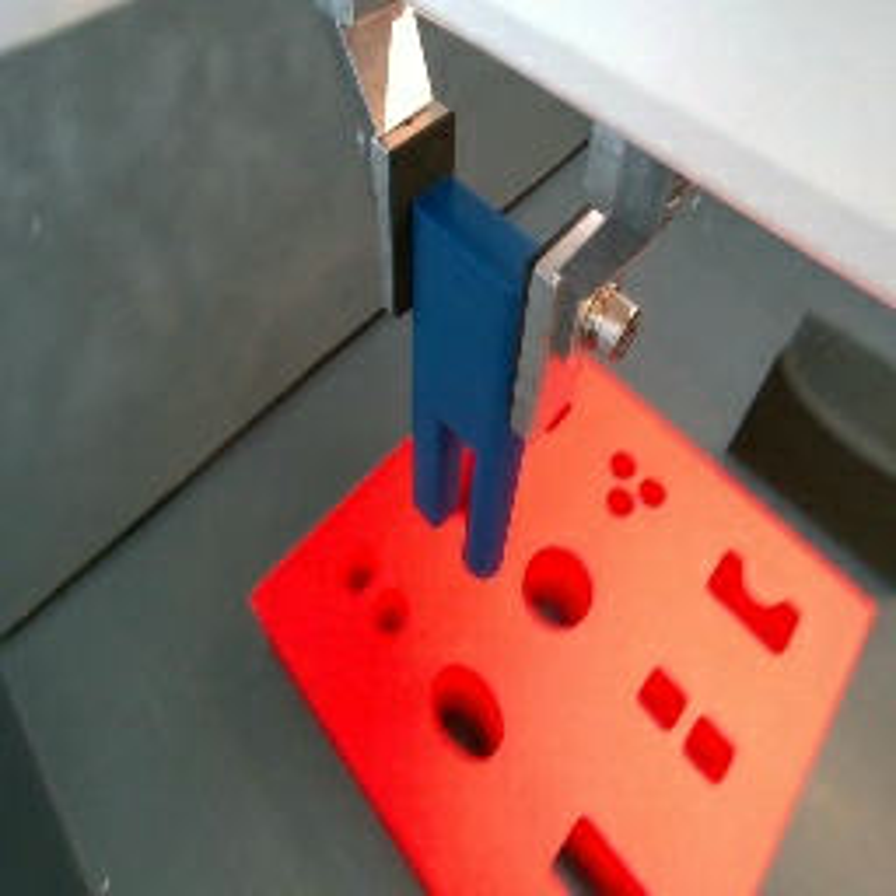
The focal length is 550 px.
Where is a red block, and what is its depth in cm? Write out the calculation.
Position in the image: (649, 687)
Edge pixels: (401, 844), (747, 498)
Size in pixels = √((747 − 401)² + (844 − 498)²) = 489 px
Real size ≈ 23.2 cm
Distance = focal length × real size / size in pixels = 550 × 23.2 / 489 = 26.1 cm
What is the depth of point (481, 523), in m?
0.17
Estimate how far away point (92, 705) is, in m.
0.30
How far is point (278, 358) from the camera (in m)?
0.40
